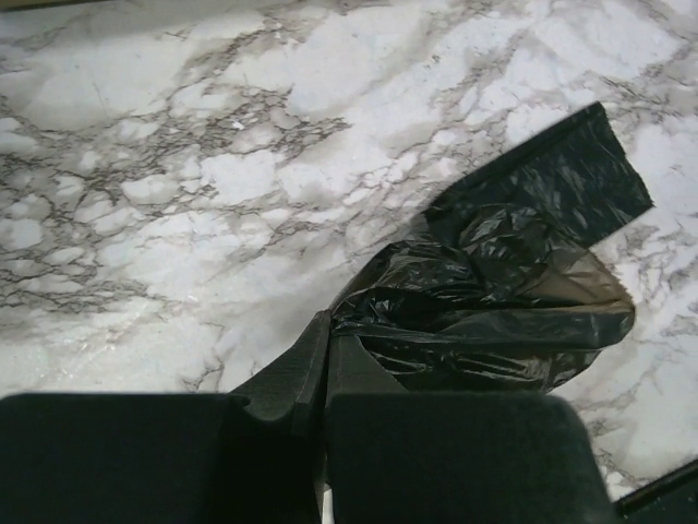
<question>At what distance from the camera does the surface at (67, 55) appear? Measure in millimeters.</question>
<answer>Maybe 321 mm.</answer>
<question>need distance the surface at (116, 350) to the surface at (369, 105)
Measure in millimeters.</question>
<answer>Around 276 mm, point to point.</answer>
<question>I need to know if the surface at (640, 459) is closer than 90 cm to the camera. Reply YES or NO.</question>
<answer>YES</answer>
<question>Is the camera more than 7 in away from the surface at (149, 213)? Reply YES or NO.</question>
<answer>YES</answer>
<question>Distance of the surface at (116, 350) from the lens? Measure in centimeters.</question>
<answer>30.6 cm from the camera.</answer>
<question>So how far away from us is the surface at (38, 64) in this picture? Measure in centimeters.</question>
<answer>31.7 cm or so.</answer>
